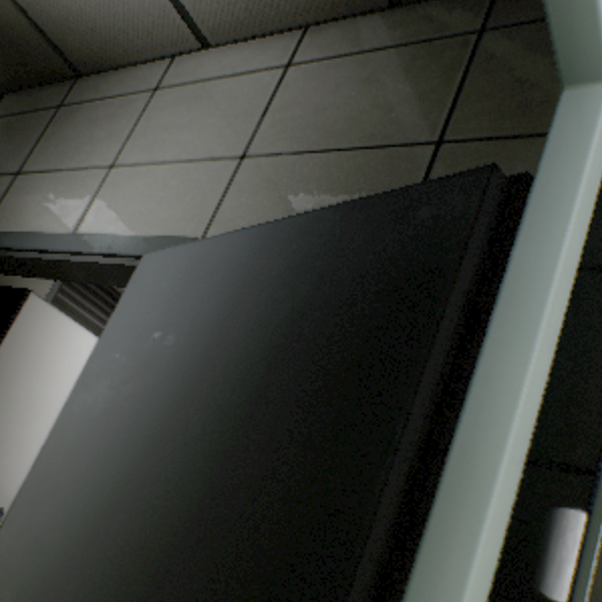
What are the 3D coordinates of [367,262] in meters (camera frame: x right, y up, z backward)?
(0.13, 0.08, -1.40)

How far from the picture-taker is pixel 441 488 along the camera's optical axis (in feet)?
2.50

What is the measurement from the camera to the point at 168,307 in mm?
1967

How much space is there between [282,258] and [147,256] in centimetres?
84

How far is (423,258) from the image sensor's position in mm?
1282

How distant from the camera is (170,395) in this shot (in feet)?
5.46

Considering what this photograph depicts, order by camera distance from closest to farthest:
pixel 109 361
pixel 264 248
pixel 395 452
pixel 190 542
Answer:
pixel 395 452
pixel 190 542
pixel 264 248
pixel 109 361

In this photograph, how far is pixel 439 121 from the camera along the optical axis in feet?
7.12

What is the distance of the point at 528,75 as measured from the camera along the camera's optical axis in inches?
82.6

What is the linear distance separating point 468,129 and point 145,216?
132cm

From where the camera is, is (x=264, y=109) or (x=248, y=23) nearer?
(x=264, y=109)

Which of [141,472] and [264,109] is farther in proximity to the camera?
[264,109]

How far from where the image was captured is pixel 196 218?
2.51 m

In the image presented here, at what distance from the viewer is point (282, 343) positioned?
4.75 feet

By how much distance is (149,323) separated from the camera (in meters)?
1.99

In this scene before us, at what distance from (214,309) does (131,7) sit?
2023mm

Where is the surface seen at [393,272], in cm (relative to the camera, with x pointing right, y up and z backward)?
(18, 5, -132)

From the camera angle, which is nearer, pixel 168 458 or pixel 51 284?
pixel 168 458

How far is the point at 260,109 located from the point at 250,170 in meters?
0.34

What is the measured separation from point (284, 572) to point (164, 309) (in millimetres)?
1083

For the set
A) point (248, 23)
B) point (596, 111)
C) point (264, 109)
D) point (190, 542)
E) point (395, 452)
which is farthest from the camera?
point (248, 23)

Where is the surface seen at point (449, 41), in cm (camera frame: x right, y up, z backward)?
(51, 90, -236)

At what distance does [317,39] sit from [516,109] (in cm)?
106
